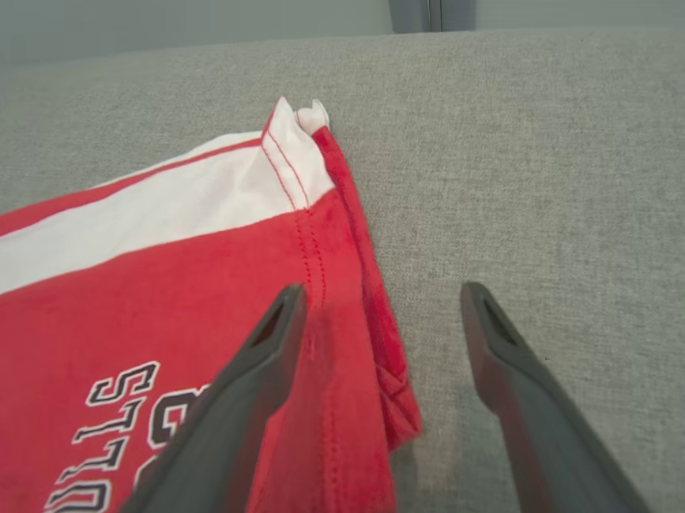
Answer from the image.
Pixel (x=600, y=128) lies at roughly 140 mm from the camera.
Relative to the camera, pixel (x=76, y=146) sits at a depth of 204 mm.
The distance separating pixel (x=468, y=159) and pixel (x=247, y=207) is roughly 88 mm.
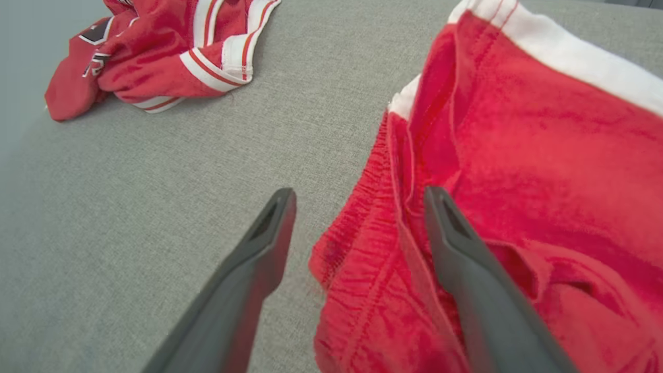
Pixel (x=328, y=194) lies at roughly 180 mm from the camera.
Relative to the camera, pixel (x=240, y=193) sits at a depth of 202 mm.
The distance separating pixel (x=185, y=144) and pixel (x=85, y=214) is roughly 96 mm.
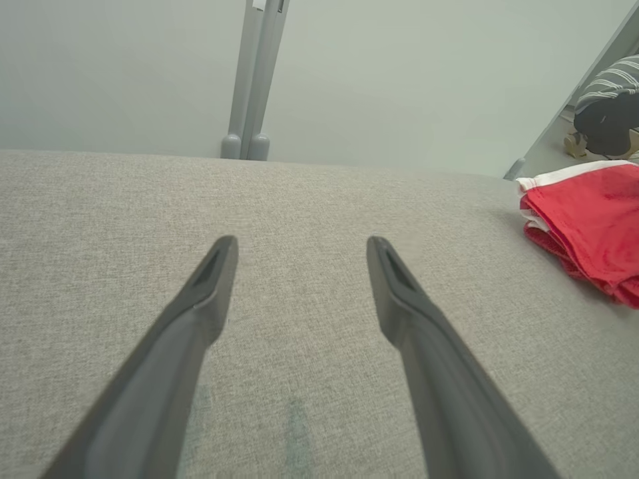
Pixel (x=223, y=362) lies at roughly 168 mm from the camera.
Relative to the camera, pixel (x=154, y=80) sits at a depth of 469 mm.
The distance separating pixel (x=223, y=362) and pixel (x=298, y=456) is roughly 57 mm.
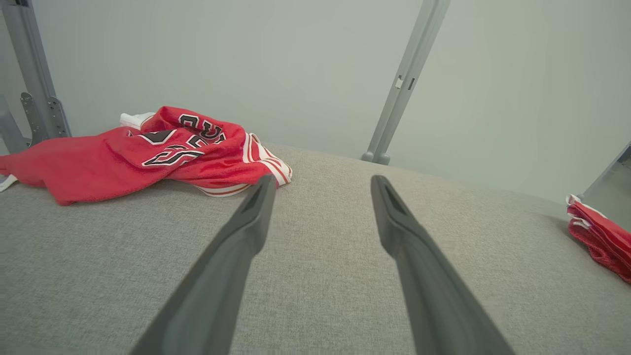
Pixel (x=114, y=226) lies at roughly 219 mm from the camera.
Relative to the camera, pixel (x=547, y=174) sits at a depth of 897 mm.
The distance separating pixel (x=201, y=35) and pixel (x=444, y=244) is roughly 656 mm.
